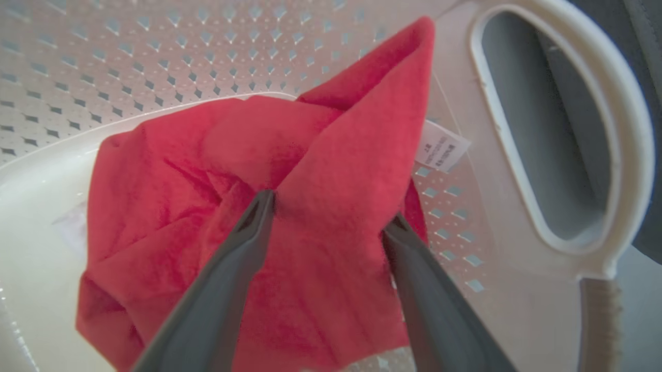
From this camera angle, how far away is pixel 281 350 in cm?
13.3

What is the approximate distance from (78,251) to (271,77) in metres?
0.179

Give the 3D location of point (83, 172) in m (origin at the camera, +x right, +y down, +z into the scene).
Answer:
(-0.171, -0.004, 0.167)

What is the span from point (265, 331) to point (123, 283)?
3.02 inches

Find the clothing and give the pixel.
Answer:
(320, 171)

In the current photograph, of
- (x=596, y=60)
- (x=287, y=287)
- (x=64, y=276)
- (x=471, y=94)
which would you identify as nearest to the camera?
(x=596, y=60)

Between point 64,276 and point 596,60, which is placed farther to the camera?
point 64,276

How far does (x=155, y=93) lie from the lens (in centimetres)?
15.4

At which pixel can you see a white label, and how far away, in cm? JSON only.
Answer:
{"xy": [439, 152], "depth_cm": 12.3}

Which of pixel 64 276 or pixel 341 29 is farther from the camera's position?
pixel 64 276

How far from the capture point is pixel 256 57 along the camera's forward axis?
0.154m

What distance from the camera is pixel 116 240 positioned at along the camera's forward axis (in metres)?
0.142

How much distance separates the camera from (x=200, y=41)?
0.129 metres

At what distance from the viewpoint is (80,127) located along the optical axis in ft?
0.497

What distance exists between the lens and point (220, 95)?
0.179 meters

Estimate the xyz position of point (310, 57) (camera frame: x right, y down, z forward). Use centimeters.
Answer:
(-1.3, -7.5, 15.6)

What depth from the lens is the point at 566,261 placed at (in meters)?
0.093

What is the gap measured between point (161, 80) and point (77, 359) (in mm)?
190

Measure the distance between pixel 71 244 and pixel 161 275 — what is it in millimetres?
90
